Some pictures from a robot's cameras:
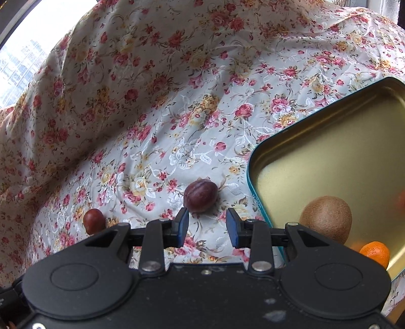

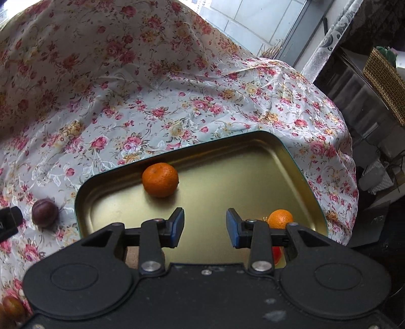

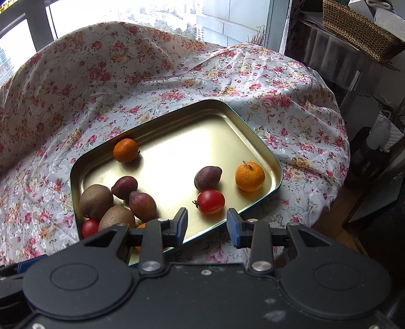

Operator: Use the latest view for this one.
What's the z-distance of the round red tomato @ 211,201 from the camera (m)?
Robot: 0.237
